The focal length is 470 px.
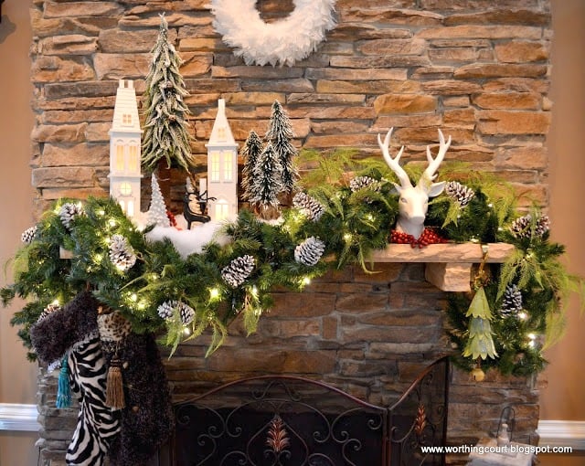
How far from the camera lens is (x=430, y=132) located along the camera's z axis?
1.93 m

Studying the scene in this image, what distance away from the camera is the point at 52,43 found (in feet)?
6.42

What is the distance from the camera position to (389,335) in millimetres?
1966

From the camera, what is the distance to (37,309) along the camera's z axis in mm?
1766

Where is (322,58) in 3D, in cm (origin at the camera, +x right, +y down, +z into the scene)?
(12, -73, 193)

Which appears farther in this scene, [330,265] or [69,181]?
[69,181]

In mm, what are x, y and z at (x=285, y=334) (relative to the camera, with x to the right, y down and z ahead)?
(-29, 430, 1971)

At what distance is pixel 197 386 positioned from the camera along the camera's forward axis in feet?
6.48

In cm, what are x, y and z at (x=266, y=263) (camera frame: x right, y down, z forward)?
(-9, 10, 156)

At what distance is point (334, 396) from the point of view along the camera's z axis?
6.18 feet

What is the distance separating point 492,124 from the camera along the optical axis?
192cm

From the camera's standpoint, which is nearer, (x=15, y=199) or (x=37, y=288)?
(x=37, y=288)

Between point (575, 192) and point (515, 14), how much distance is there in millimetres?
849

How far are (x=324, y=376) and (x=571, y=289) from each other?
991 mm

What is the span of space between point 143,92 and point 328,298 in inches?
45.5

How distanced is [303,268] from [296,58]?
909mm

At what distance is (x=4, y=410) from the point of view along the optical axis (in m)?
2.25

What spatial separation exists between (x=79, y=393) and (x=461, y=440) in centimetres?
152

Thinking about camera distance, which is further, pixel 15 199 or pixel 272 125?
pixel 15 199

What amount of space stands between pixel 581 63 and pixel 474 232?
3.75 feet

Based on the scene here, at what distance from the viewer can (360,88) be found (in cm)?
193
